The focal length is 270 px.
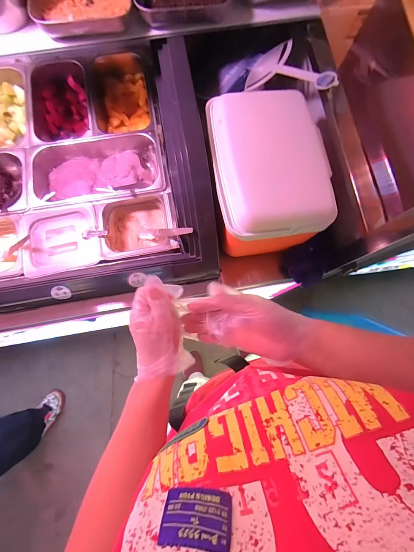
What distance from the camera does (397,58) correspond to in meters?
0.835

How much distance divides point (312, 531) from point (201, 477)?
8.7 cm

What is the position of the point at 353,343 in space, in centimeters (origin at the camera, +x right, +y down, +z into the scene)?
(18.4, 8.4, 34.0)

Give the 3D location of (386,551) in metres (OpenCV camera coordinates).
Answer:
(0.112, 0.171, 0.169)

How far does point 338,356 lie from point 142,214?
1.851 feet

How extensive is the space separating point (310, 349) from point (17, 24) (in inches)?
32.55

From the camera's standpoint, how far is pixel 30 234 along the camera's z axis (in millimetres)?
646

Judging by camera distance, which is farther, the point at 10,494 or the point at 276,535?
the point at 10,494

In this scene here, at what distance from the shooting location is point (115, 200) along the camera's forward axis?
672 mm

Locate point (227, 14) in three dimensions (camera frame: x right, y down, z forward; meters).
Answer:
(0.042, -0.539, 0.560)

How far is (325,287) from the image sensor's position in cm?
149.7

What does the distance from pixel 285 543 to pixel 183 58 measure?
0.738m

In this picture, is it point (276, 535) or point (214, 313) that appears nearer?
point (276, 535)

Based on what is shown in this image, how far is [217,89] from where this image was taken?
64.9 cm

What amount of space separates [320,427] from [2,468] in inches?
51.31

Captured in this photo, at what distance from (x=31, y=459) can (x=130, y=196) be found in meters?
1.375

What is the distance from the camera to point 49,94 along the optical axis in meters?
0.775

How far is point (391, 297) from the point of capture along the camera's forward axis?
1.594m

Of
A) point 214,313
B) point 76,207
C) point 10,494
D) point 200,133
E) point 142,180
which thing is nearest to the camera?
point 214,313

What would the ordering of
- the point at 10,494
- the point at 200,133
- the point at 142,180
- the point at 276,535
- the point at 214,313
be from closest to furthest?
the point at 276,535, the point at 214,313, the point at 200,133, the point at 142,180, the point at 10,494

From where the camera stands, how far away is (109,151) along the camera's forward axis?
2.435 feet

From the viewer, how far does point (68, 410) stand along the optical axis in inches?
53.52

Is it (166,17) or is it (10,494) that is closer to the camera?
(166,17)
